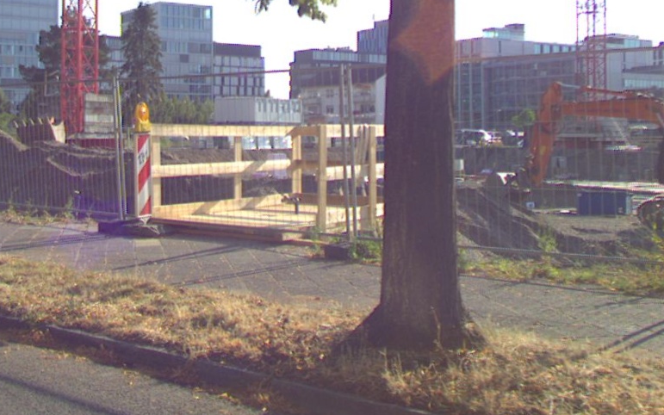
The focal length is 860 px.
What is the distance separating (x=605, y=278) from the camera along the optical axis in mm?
25196

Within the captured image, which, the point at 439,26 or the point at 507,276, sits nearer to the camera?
the point at 439,26

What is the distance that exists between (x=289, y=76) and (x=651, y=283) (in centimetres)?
1998

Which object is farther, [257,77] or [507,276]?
[507,276]

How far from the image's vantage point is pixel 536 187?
36698mm

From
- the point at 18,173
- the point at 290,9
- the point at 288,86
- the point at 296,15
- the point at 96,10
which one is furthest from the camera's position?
the point at 96,10

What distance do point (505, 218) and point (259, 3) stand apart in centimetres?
2184

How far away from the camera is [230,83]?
32.2 ft

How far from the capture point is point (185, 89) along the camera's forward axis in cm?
1017

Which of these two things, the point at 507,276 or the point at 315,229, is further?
the point at 507,276

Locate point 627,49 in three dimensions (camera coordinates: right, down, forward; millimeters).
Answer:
(2426, -1309, 7691)

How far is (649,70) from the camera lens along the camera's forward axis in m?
7.64

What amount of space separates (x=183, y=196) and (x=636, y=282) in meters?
13.3

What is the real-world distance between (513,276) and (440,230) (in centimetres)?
2010

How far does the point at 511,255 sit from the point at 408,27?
2189cm

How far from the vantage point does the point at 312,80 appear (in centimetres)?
919

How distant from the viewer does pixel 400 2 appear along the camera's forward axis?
17.0 feet

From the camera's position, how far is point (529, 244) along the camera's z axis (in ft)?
93.2

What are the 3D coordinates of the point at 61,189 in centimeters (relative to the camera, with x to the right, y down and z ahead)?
(-848, -45, 2626)

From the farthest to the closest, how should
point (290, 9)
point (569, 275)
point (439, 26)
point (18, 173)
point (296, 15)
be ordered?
1. point (18, 173)
2. point (569, 275)
3. point (290, 9)
4. point (296, 15)
5. point (439, 26)

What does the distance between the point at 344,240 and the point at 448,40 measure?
4459mm

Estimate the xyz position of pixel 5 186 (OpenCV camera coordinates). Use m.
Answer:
(-10.63, -0.56, 26.97)

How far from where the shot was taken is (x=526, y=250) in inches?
1085
